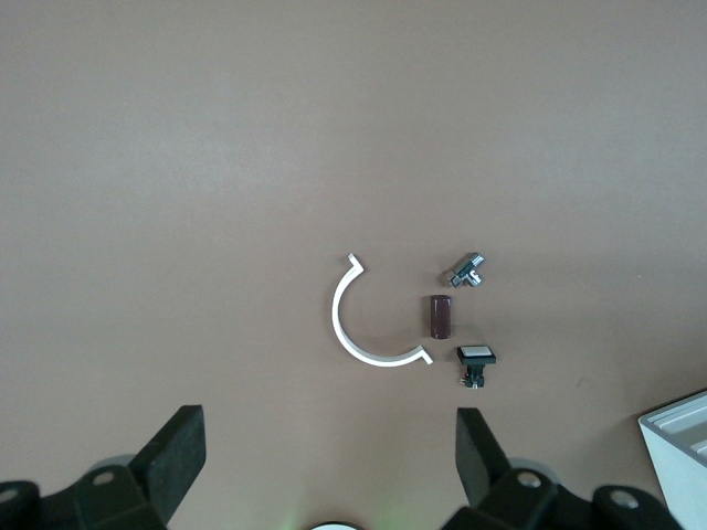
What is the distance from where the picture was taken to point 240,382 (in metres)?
0.657

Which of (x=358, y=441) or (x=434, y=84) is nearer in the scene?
(x=434, y=84)

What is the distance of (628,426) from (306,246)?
1.923 ft

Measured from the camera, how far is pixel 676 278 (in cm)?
64.5

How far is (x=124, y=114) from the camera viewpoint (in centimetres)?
59.3

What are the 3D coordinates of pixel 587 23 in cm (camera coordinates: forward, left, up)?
(58.7, -31.8, 34.0)

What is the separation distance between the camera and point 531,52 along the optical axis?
591 mm

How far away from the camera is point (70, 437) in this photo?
666 millimetres

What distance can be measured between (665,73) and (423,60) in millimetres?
343

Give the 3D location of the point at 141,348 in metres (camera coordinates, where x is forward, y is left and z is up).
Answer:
(0.646, 0.326, -0.119)

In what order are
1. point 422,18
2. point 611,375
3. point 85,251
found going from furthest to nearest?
1. point 611,375
2. point 85,251
3. point 422,18

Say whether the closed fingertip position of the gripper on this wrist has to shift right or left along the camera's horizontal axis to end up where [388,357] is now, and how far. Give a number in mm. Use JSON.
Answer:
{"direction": "right", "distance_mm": 58}

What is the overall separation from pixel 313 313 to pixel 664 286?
0.536m

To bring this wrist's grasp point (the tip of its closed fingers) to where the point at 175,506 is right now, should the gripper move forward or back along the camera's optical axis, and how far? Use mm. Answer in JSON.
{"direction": "back", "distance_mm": 36}

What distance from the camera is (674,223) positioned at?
0.632 meters

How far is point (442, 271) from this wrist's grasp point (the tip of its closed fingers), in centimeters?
49.6

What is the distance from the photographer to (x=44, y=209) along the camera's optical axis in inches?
24.05

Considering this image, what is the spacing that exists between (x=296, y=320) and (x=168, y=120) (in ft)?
1.106

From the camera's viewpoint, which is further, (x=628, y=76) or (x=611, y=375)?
(x=611, y=375)

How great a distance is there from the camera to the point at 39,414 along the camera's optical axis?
659mm

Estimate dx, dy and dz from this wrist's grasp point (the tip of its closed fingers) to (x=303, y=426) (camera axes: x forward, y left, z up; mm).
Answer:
(506, 74, -184)

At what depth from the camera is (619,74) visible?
598 millimetres

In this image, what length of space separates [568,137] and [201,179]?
0.528 metres

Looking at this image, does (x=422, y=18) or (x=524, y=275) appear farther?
(x=524, y=275)

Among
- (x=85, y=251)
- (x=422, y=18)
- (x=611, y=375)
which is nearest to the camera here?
(x=422, y=18)

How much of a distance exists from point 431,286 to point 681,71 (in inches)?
18.22

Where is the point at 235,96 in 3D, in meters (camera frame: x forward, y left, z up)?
(0.593, 0.168, 0.241)
